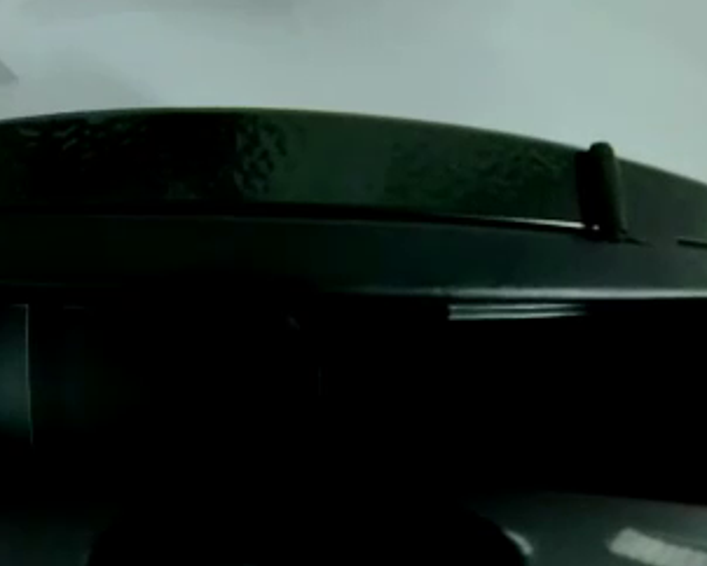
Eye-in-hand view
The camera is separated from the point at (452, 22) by 520mm.
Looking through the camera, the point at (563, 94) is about 565mm away.
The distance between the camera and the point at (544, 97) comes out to 555mm.
